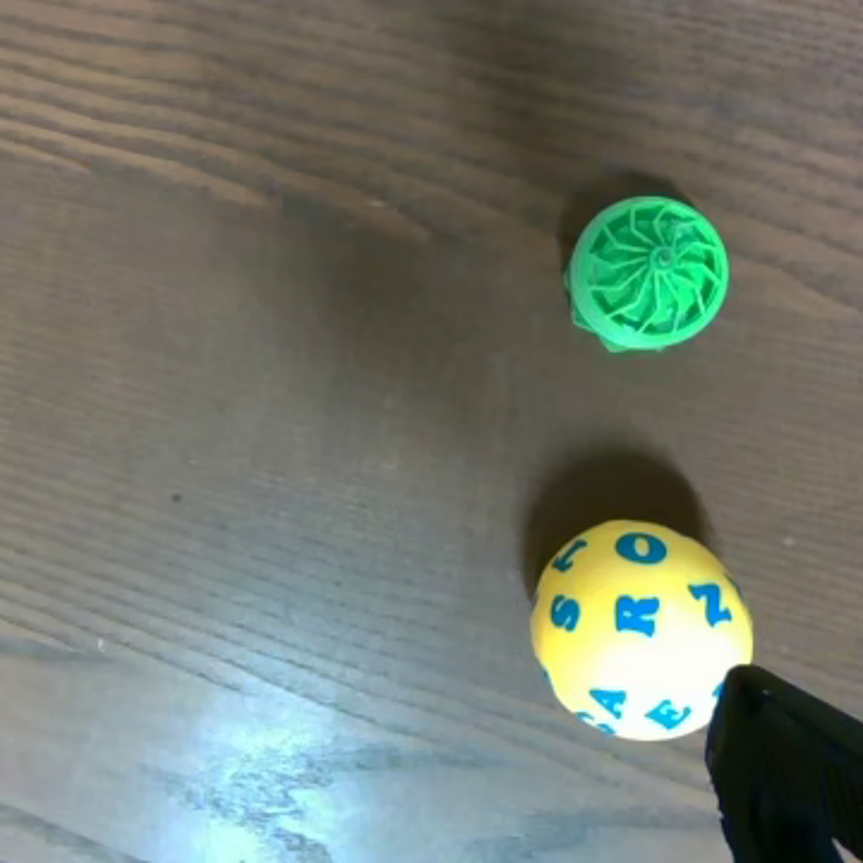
[INFO] the yellow lettered ball at (x=638, y=622) L/R: Right.
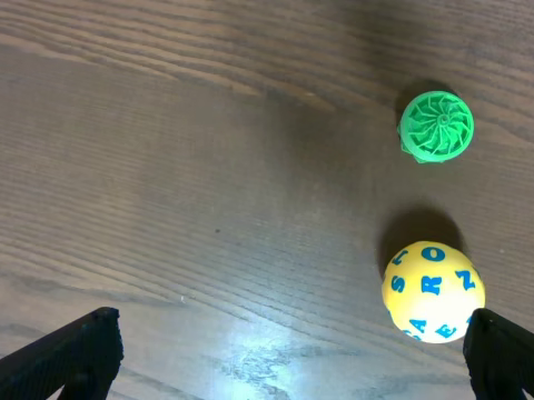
[INFO] the yellow lettered ball at (x=434, y=288) L/R: Right.
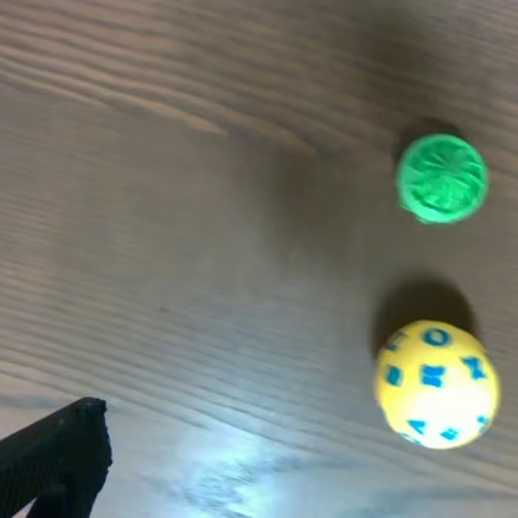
[INFO] the green ball at (x=441, y=166) L/R: Right.
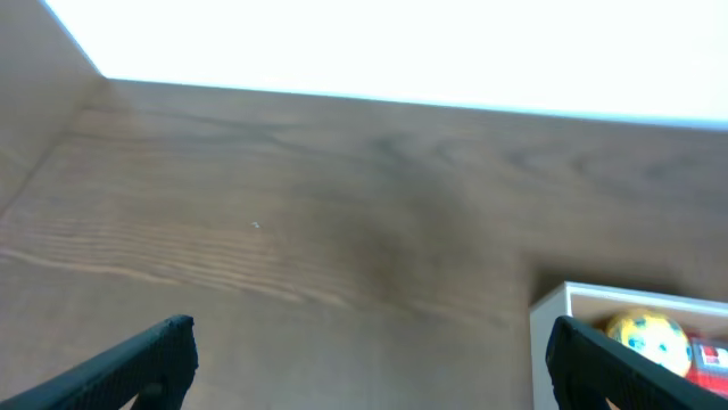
[INFO] the ball at (x=643, y=329) L/R: Right.
